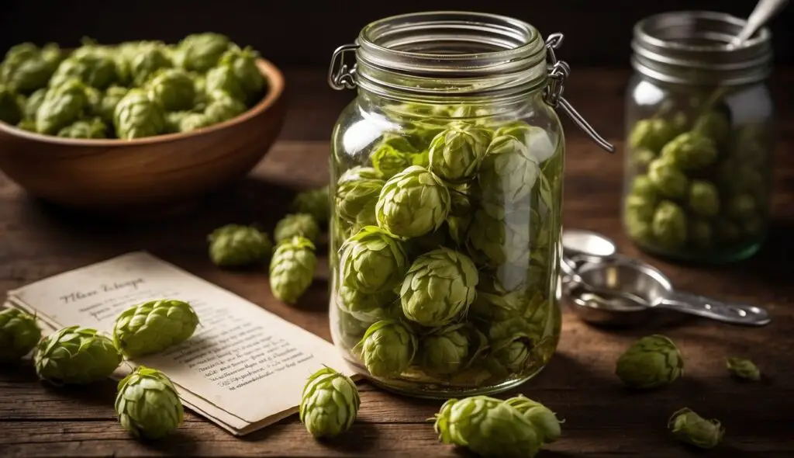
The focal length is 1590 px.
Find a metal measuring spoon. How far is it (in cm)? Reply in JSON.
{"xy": [633, 287], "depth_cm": 79.1}
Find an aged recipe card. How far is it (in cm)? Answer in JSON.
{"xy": [219, 352], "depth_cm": 72.6}
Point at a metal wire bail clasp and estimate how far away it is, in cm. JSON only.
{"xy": [558, 89], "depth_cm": 70.4}
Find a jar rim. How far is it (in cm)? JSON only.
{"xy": [450, 53], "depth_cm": 72.1}
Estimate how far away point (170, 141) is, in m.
0.821
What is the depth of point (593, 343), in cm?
74.6
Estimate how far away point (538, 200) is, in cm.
67.6
